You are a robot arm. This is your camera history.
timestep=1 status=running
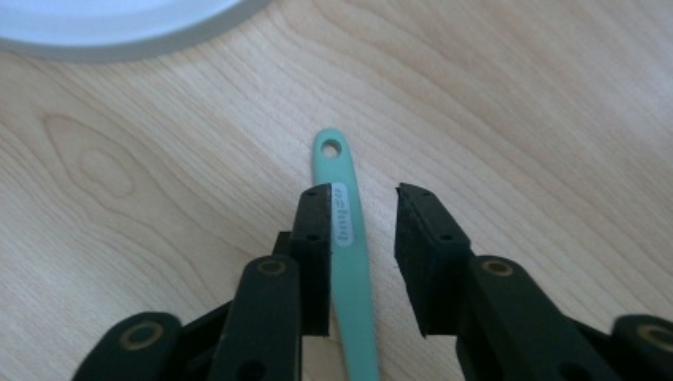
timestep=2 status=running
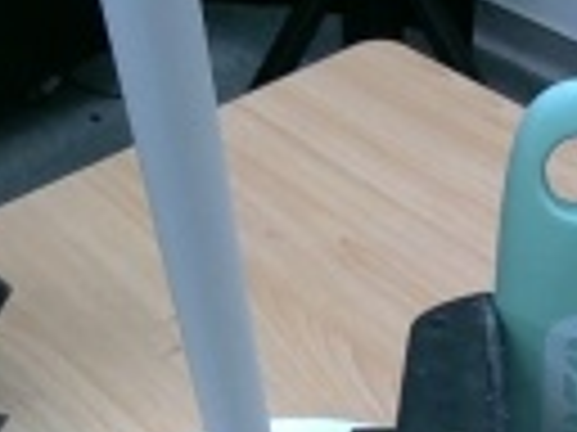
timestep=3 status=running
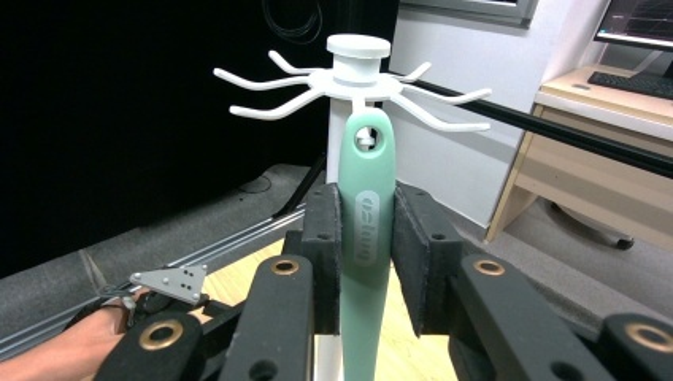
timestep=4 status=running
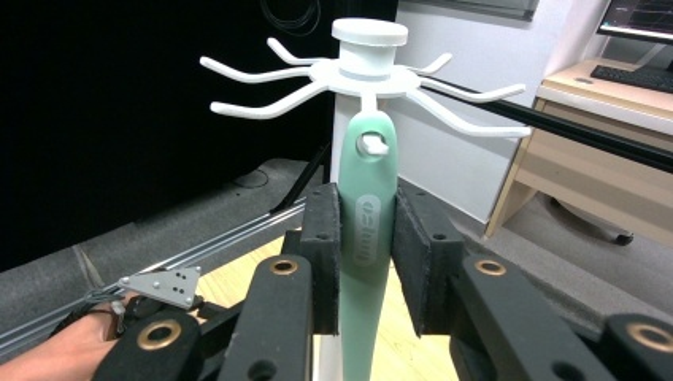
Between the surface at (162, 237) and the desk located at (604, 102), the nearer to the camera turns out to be the desk located at (604, 102).
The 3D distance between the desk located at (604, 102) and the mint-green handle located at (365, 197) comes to 1.35 m.
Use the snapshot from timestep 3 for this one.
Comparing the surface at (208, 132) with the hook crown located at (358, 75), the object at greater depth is the surface at (208, 132).
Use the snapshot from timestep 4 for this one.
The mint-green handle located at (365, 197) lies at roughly 0.10 m from the camera.
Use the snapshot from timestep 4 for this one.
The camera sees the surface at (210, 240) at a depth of 1.49 m.
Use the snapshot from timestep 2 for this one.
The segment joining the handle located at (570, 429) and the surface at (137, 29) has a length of 0.14 m.
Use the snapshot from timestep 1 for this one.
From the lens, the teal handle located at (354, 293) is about 0.13 m away.
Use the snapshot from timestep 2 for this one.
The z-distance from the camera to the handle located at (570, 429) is 0.10 m.
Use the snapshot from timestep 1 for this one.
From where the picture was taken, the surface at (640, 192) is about 0.16 m away.
